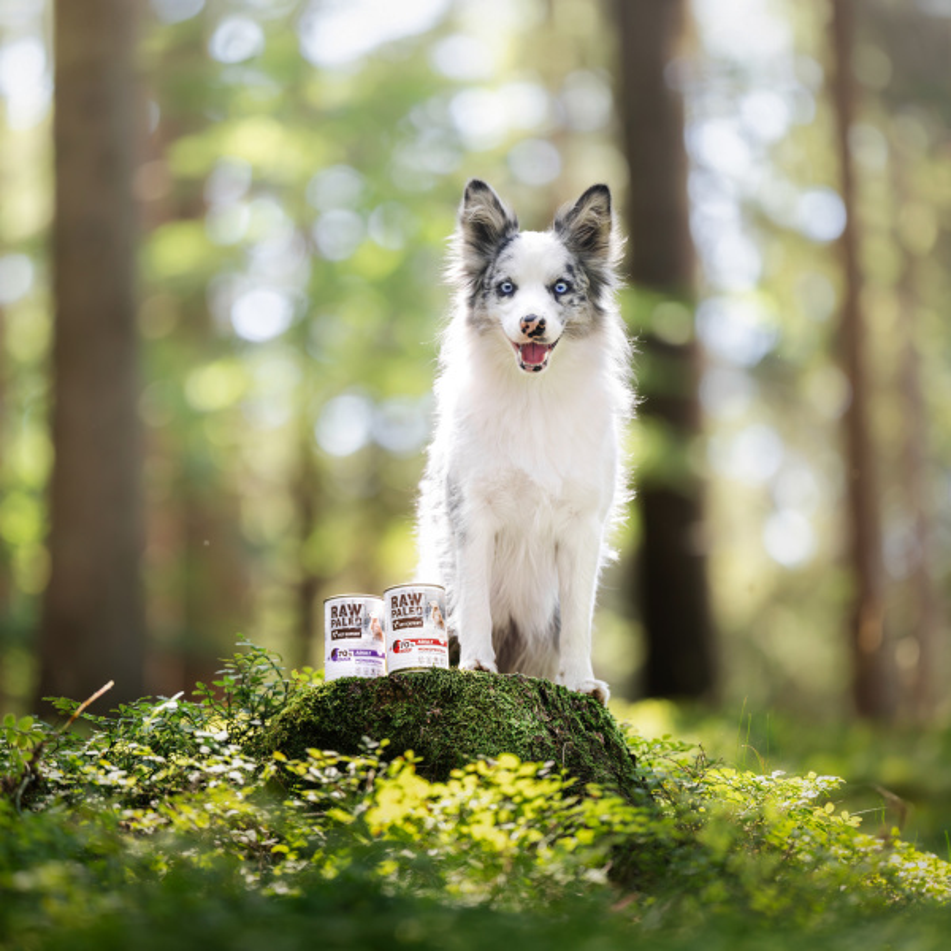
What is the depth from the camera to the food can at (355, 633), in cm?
464.8
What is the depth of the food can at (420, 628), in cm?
450.8
